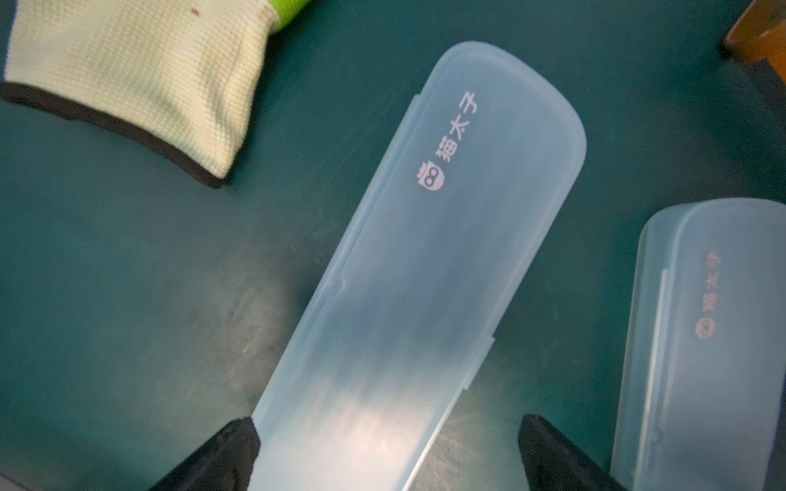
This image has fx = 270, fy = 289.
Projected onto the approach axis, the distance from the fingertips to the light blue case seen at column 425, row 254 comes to 4.8cm.
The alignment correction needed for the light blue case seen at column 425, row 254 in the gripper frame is 1.7cm to the right and 3.7cm up.
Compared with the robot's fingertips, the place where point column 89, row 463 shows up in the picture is lower.
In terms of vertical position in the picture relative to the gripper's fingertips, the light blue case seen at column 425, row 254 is further up.
